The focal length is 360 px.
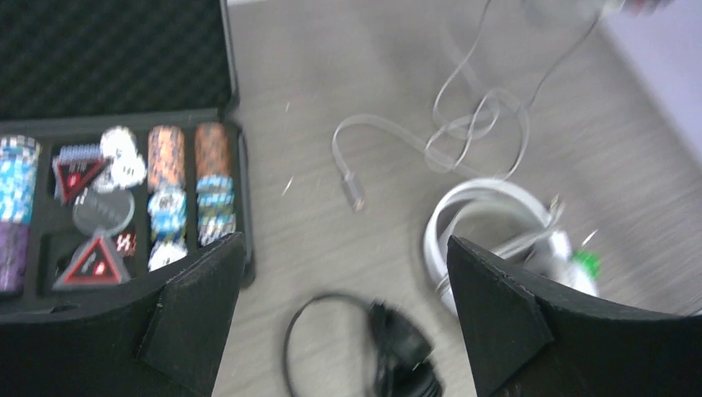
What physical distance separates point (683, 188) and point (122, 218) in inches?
32.22

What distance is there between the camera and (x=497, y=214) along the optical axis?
1.690 feet

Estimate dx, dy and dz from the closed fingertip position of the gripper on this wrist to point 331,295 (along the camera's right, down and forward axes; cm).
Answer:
(-2.1, 9.9, 29.2)

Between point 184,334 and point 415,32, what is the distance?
0.62 meters

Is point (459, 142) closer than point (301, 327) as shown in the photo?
No

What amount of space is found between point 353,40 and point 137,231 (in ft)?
1.40

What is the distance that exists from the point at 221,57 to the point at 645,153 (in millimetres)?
681

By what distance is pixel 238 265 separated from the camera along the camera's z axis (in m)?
0.14

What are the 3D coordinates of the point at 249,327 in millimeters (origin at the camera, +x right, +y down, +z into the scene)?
(-119, 150, 420)

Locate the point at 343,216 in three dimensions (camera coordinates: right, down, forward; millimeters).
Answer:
(-9, 21, 482)

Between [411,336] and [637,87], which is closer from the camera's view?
[411,336]

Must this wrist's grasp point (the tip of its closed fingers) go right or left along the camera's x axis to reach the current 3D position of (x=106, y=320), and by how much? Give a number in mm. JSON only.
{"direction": "left", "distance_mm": 42}

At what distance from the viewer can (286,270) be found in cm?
44.8

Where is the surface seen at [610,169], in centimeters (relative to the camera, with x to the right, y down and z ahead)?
(42.1, -5.0, 57.3)

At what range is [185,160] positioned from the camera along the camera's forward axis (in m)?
0.42

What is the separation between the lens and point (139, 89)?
429 mm

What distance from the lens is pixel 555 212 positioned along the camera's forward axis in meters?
0.53

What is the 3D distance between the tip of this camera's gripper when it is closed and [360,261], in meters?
0.32

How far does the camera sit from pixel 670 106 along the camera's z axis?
2.094 ft

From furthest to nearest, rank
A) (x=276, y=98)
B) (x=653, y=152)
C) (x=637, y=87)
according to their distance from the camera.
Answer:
(x=637, y=87), (x=653, y=152), (x=276, y=98)

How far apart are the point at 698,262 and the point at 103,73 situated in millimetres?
865

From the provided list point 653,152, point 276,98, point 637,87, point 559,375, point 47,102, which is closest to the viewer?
point 559,375

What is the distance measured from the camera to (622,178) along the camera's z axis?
0.57 metres

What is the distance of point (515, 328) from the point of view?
88 millimetres

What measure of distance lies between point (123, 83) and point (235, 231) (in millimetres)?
226

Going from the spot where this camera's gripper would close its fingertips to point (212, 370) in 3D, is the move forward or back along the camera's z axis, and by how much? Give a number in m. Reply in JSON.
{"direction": "back", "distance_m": 0.037}

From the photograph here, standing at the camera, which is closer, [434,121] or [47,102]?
[47,102]
